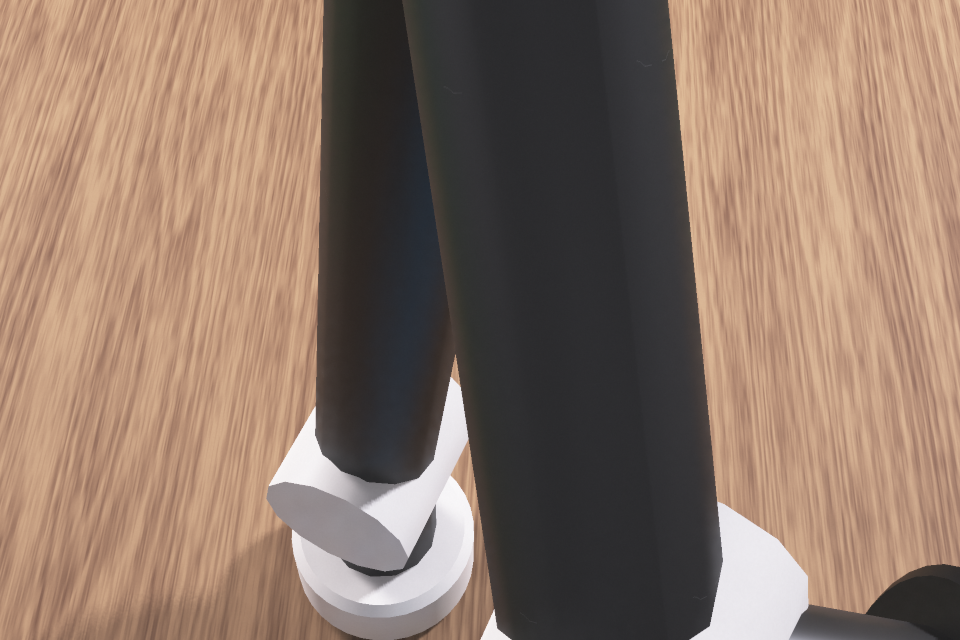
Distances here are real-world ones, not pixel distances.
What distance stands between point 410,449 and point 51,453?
9.48 inches

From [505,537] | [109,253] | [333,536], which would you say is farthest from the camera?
[109,253]

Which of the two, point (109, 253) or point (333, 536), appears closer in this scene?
point (333, 536)

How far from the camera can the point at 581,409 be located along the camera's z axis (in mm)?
226

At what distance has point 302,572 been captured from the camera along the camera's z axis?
55.5 centimetres

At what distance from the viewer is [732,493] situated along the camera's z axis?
0.61m

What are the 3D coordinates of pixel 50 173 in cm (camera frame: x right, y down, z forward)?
(-23.2, -7.9, 71.2)

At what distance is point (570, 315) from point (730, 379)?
43.9 centimetres

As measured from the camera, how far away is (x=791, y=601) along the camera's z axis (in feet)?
0.85

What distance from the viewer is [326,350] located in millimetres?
412

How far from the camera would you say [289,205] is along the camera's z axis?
0.70 metres

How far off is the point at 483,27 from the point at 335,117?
0.11 metres

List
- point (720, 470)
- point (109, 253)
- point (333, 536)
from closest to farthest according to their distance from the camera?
1. point (333, 536)
2. point (720, 470)
3. point (109, 253)

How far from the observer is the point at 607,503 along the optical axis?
23.1cm

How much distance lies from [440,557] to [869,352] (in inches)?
9.76

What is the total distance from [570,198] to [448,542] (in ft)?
1.19

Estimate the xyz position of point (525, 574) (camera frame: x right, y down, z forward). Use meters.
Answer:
(0.008, 0.047, 0.241)

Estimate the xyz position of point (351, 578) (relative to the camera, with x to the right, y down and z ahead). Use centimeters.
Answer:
(-5.4, 10.8, 55.0)

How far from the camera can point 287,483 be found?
0.48m

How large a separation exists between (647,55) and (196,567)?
43.1 cm

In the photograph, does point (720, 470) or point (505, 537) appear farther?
point (720, 470)

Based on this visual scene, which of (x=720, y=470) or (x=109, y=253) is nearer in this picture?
(x=720, y=470)

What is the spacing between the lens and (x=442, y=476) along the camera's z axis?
1.638ft
